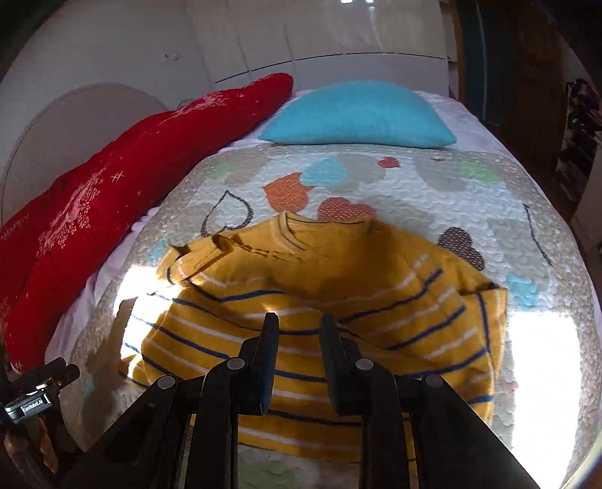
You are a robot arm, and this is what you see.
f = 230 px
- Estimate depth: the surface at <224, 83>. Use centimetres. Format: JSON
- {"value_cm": 169.5}
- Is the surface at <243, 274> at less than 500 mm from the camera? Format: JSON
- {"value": true}
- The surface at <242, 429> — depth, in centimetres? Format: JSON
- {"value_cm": 12.4}
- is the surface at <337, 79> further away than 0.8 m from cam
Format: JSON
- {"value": true}
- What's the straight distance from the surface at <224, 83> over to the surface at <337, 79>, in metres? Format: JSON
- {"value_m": 1.091}
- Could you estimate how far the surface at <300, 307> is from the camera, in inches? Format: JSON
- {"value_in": 7.6}
